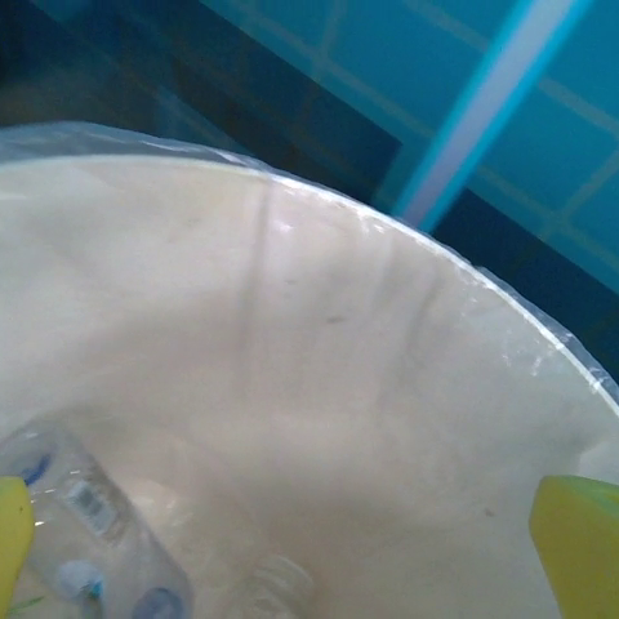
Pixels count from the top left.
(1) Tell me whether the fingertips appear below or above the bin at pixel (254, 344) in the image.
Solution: The fingertips appear below the bin at pixel (254, 344) in the image.
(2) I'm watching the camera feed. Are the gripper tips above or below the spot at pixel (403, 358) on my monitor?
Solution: The gripper tips appear below the spot at pixel (403, 358) in the picture.
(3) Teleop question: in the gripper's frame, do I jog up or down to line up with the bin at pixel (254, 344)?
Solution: Go down.
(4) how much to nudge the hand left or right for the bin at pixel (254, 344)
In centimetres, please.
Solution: Estimate: 0.9 cm to the left.
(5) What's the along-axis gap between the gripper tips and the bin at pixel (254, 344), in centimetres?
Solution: 10.3 cm or so.
